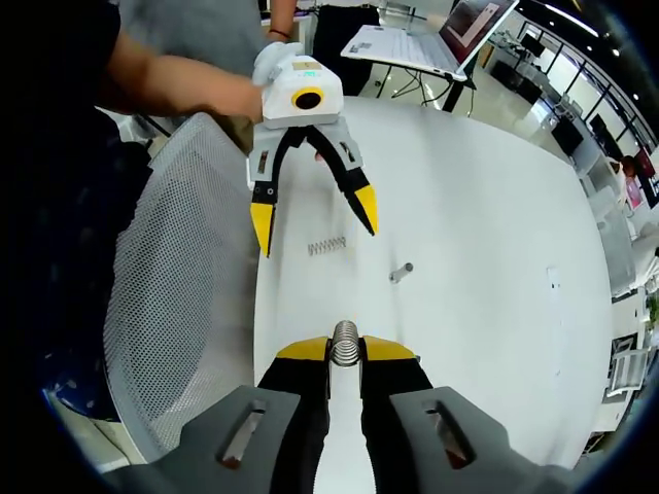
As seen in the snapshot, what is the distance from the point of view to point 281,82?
0.438 feet

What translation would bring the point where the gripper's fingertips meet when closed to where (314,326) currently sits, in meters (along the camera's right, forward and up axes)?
(-0.034, 0.142, -0.047)

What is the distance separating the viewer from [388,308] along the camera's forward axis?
280 millimetres

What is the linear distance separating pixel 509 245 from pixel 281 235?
418 mm

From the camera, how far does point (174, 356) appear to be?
17.3cm

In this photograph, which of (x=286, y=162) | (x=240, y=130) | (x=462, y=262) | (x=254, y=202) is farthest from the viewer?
(x=240, y=130)

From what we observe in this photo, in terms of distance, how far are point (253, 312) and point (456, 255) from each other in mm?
331

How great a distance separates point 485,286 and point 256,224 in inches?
13.69

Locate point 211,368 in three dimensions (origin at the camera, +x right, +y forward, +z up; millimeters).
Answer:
(-165, 214, -165)

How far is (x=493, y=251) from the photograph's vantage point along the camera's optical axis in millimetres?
322

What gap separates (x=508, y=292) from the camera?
0.294 meters

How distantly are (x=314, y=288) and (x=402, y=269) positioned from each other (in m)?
0.117

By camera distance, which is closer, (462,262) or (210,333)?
(210,333)

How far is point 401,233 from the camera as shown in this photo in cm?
32.4

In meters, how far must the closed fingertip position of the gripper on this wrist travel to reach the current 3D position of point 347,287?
0.164

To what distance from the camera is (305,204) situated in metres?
0.335

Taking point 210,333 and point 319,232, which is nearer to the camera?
point 210,333

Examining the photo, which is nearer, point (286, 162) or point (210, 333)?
point (210, 333)

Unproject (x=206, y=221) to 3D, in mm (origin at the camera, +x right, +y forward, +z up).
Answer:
(-171, 247, 28)

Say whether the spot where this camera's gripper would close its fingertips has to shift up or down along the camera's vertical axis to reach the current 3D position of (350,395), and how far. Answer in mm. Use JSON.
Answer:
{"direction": "down", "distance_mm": 137}

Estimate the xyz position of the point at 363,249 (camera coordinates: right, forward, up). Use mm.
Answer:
(37, 311, -9)

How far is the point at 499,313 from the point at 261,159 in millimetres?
410

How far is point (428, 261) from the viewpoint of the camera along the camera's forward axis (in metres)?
0.309

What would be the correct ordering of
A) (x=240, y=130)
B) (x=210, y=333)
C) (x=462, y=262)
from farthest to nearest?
(x=240, y=130) > (x=462, y=262) > (x=210, y=333)

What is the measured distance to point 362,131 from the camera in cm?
41.0

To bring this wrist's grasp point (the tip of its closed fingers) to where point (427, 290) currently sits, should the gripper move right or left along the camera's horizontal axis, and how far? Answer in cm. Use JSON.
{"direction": "right", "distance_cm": 12.6}
